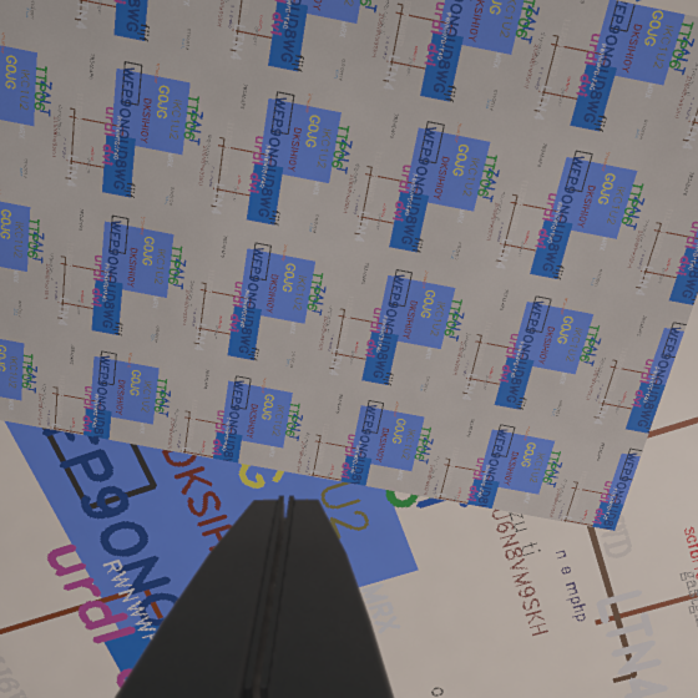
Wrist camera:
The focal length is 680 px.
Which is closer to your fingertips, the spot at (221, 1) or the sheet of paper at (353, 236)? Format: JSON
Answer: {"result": "sheet of paper"}
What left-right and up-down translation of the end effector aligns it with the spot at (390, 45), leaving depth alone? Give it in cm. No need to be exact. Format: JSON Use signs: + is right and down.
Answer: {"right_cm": 3, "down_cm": -8}
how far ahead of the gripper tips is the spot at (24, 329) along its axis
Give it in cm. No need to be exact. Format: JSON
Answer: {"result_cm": 19}
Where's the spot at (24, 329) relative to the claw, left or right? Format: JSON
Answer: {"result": "left"}
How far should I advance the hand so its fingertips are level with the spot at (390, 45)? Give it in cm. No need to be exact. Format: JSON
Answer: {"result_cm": 18}
